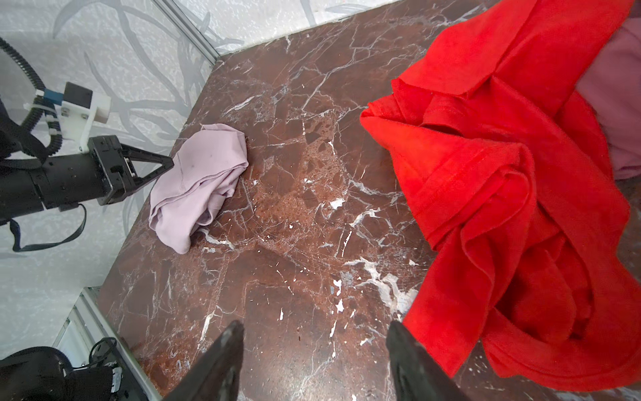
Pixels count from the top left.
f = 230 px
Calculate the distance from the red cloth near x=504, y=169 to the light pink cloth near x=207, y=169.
Roughly 42.7 centimeters
